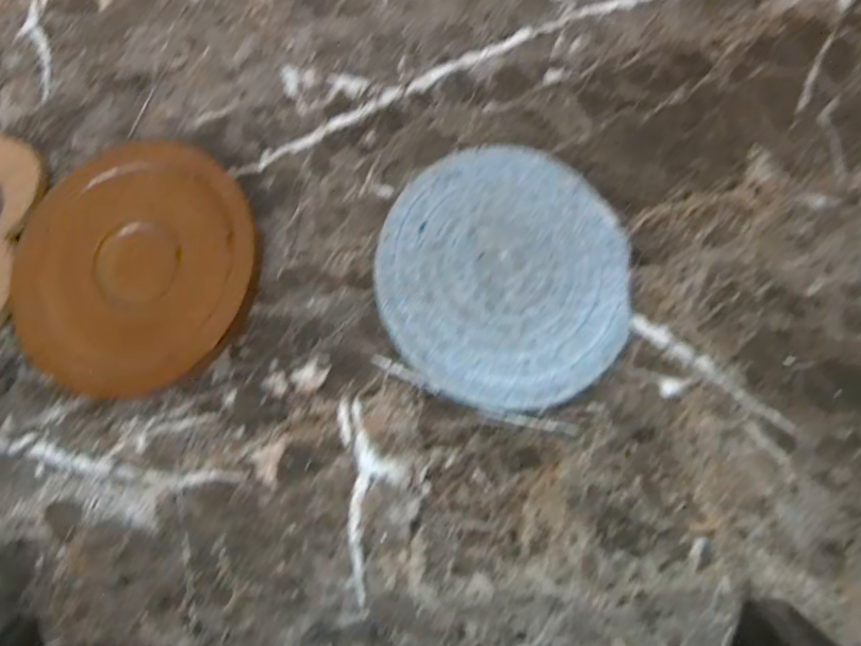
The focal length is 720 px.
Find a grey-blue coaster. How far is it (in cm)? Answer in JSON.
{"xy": [501, 244], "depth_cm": 30.2}
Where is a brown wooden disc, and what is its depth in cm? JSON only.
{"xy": [139, 238], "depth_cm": 31.8}
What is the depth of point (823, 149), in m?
0.307
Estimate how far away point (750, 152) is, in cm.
31.0
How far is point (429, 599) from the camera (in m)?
0.264
